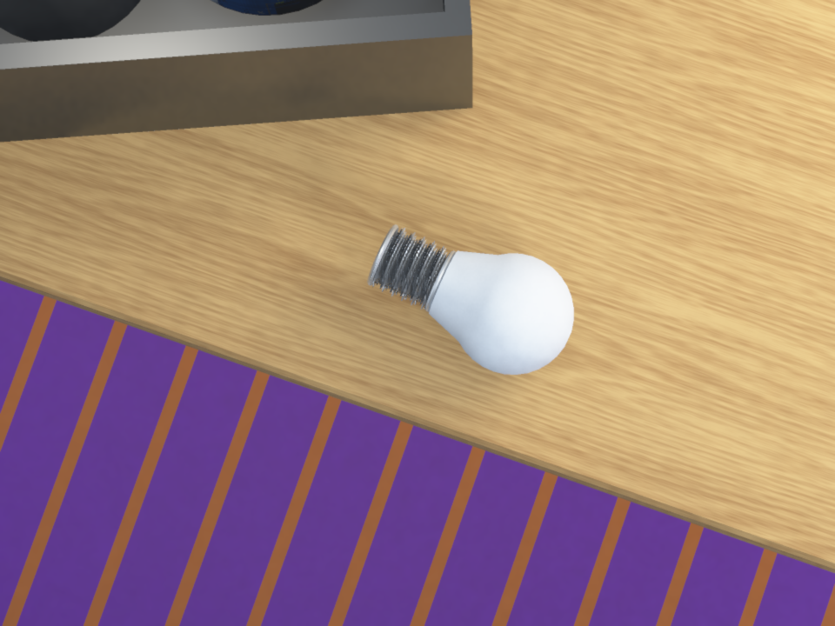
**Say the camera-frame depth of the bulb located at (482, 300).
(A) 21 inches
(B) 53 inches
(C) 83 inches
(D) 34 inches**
(D) 34 inches

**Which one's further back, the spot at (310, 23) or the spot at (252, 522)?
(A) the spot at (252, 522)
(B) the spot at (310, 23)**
(A) the spot at (252, 522)

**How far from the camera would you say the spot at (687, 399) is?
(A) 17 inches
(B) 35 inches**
(B) 35 inches

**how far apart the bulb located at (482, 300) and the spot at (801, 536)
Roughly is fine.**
6 inches.

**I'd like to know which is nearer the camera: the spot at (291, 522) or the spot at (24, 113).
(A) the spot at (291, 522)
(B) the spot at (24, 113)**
(B) the spot at (24, 113)

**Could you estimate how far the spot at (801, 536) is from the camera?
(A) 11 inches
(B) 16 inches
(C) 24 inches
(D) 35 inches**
(D) 35 inches

